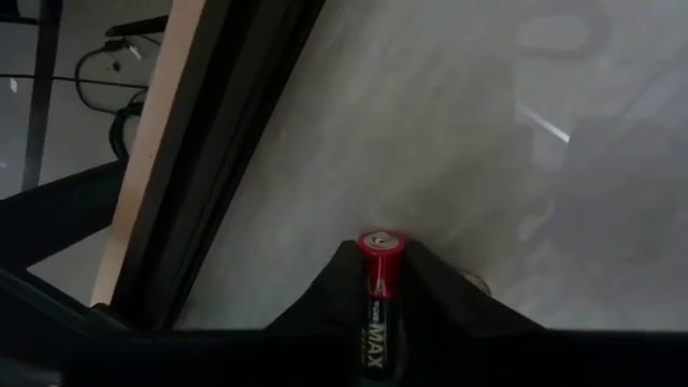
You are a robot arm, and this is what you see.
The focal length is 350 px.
Tell me the distance between the camera and point [478, 217]. Report lengths in cm. Roughly is fine.
9 centimeters
Tell me the distance between the camera and point [642, 147]. Report lengths in cm. Roughly is fine.
8 centimeters
Tell me the distance between the camera and point [63, 228]. Report lengths in cm. Roughly is fine.
14 centimeters
Tell me the distance between the camera and point [358, 321]. Report lengths in cm. Roughly is fine.
7 centimeters
Tell me the distance between the camera and point [620, 268]. Report lengths in cm. Roughly is fine.
9 centimeters
